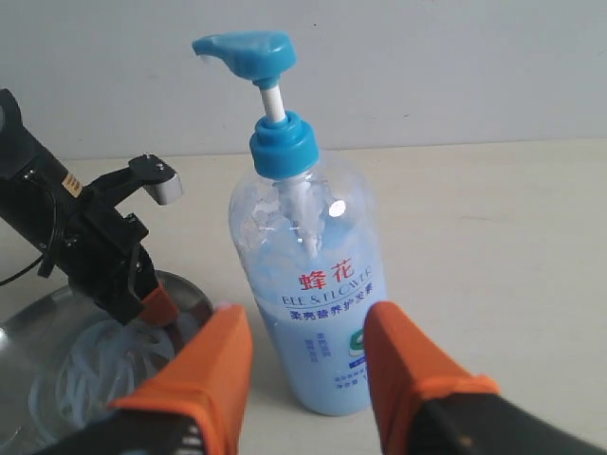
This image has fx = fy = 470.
(1) Between pixel (62, 145) and the bottle at (309, 276), how far is it (m)?
Solution: 0.619m
(2) i need the depth for the bottle at (309, 276)
Use m.
Solution: 0.250m
(3) Pixel (268, 257) or pixel (115, 336): which one is farther away from the camera?
Solution: Pixel (115, 336)
(4) Where along the depth axis is pixel (84, 299), counting from the camera (m)?
Solution: 0.458m
(5) Distance of pixel (268, 257) relative to pixel (348, 153) (m)?
Solution: 0.375m
(6) Work out how far pixel (161, 112) is from the camera's viewpoint. Use m.
Solution: 0.639m
(7) Could you estimate how far pixel (348, 153) is from the camera (m)?
Solution: 0.607m
